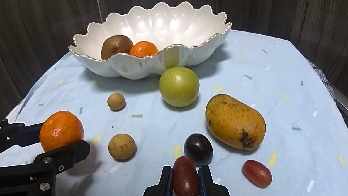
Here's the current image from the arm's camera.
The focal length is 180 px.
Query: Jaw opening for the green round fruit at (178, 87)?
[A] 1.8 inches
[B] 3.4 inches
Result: A
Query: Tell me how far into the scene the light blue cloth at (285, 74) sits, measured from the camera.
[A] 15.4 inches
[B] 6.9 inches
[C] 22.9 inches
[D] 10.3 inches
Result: D
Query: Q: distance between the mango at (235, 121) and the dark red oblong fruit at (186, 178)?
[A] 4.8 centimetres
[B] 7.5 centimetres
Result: B
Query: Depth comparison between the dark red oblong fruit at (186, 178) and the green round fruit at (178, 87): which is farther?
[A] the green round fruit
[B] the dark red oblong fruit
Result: A
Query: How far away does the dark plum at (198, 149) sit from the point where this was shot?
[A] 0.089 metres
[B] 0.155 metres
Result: B
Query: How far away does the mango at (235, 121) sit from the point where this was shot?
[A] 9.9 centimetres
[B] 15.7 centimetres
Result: B
